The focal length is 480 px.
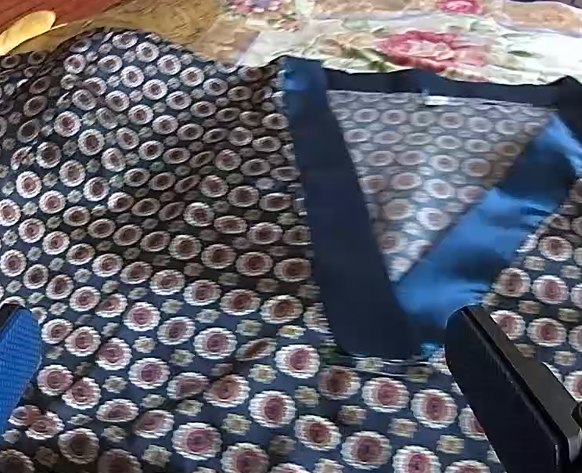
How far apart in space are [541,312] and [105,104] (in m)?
0.31

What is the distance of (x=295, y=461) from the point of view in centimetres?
16.6

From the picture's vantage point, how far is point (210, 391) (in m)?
0.19

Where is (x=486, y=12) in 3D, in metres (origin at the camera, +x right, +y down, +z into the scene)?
(0.541, -0.576, 1.118)

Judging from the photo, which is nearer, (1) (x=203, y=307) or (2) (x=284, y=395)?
(2) (x=284, y=395)

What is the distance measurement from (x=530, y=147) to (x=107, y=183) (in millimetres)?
277

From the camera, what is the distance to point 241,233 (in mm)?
263

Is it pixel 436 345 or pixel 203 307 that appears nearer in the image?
pixel 436 345

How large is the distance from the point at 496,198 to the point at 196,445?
0.19 metres

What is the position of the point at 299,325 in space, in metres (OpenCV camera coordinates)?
(0.004, 0.039, 0.212)

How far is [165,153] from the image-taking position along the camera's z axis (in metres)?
0.33

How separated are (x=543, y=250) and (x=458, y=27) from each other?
1.02m

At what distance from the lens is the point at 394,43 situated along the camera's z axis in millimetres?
1027

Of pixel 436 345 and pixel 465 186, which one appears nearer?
pixel 436 345

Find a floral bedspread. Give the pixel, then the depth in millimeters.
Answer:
(465, 37), 1019 millimeters

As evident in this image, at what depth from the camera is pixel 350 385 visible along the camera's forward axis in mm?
186

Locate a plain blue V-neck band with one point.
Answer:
[488, 233]

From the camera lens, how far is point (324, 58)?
3.263 ft

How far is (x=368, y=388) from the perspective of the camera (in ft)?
0.60
